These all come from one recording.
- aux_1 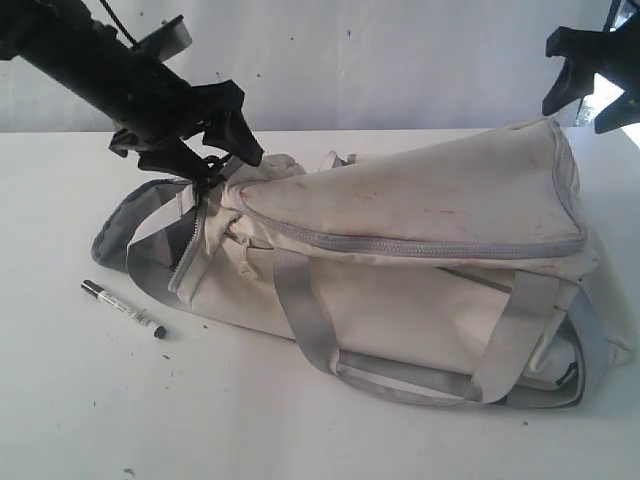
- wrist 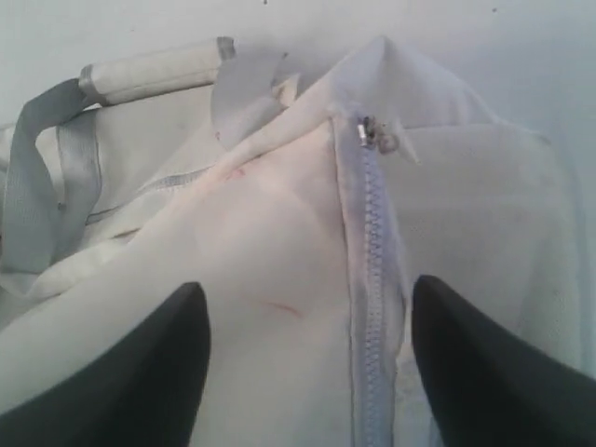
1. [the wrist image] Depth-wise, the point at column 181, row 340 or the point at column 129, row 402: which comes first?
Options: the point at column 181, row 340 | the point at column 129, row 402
the point at column 129, row 402
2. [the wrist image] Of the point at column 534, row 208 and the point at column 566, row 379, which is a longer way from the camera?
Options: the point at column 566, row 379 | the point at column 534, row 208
the point at column 534, row 208
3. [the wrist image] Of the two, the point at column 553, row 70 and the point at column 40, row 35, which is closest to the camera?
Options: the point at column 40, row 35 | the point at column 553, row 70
the point at column 553, row 70
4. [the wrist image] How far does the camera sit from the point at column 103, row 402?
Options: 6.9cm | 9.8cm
6.9cm
